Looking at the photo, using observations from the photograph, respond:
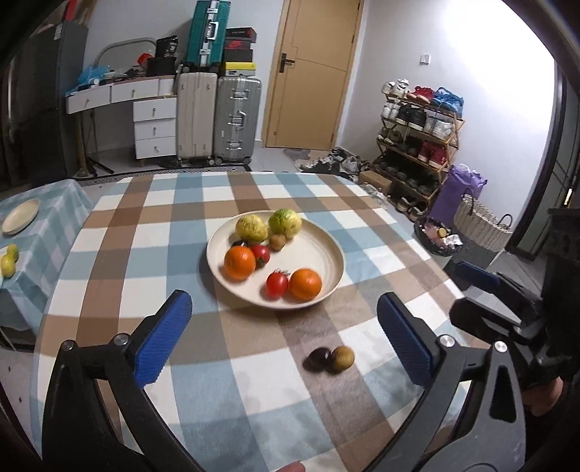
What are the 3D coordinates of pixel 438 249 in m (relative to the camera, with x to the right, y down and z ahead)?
(0.617, 0.090, 0.738)

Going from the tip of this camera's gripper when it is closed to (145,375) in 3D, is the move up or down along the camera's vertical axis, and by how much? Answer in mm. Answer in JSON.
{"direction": "down", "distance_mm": 20}

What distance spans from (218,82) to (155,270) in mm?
1625

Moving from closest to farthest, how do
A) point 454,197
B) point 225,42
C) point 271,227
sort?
point 271,227, point 454,197, point 225,42

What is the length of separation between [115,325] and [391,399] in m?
0.33

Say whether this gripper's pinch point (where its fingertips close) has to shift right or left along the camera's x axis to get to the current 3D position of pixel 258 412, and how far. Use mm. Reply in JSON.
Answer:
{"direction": "left", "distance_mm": 25}

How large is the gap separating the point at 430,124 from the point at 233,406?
1744mm

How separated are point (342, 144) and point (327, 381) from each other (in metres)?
2.73

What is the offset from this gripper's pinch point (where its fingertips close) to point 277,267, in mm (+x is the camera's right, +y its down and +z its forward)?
(-10, 23, 189)

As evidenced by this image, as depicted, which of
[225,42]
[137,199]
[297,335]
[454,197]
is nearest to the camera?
[297,335]

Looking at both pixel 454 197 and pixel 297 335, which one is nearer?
pixel 297 335

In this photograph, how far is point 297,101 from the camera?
211.6 centimetres

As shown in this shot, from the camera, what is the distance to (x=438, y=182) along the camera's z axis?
4.421 ft

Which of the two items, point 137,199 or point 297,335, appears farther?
point 137,199

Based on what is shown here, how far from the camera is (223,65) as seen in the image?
4.505ft

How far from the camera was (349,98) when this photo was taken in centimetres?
225.4

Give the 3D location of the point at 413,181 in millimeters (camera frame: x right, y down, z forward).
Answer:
(973, -347, 1466)

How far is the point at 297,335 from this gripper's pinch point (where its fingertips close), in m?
0.14

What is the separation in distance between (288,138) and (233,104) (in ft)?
3.28

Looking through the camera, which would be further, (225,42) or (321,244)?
(225,42)

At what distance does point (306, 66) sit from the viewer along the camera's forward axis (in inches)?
74.64

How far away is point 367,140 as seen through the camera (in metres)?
2.17

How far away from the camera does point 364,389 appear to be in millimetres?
185

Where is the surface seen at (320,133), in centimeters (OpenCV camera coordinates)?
(42.7, -112.0, 246.2)

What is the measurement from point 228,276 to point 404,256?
1.076ft

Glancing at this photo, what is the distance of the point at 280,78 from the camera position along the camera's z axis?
1905mm

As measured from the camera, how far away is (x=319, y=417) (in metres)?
0.16
